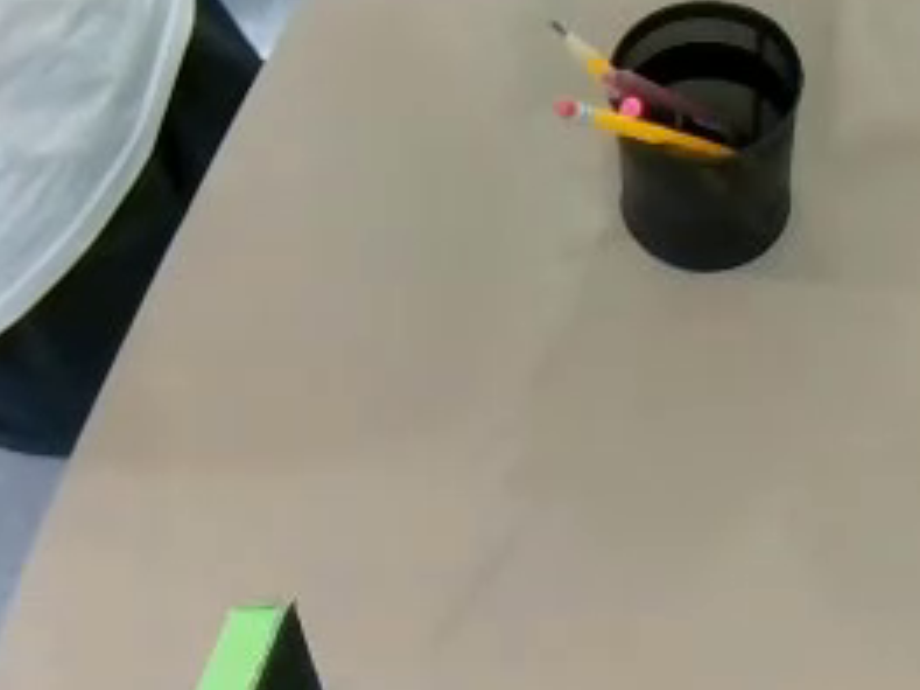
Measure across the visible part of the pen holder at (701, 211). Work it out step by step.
Physical size ≈ 12.4 cm
Opposite edges: (708, 1), (708, 271)
Apparent size = 271 - 1 = 270 px
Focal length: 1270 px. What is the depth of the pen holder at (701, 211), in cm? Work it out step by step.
Distance from the camera = focal length × physical size / apparent size = 1270 × 12.4 / 270 = 58.3 cm
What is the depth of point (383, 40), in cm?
67.1
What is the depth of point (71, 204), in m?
0.717
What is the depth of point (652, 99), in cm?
53.4
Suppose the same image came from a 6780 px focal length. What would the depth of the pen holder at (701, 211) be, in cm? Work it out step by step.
Distance from the camera = focal length × physical size / apparent size = 6780 × 12.4 / 270 = 311.4 cm
